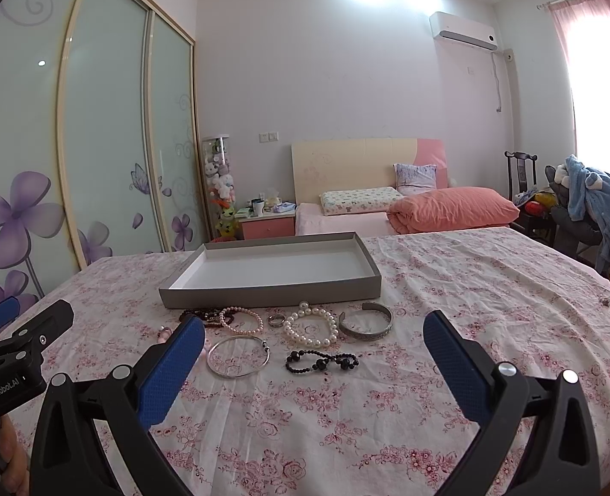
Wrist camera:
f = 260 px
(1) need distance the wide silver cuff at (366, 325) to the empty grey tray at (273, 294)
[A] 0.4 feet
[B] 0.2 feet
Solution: A
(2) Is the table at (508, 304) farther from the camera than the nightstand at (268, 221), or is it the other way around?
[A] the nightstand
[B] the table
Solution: A
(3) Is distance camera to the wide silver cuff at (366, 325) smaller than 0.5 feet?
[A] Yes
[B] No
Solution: B
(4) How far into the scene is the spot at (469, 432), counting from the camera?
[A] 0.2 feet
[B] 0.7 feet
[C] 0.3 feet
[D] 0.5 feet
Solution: D
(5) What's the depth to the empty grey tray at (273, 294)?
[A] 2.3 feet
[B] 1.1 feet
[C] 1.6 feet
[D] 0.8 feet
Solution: B
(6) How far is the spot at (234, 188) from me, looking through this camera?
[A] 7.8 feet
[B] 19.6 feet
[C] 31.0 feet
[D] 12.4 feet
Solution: A
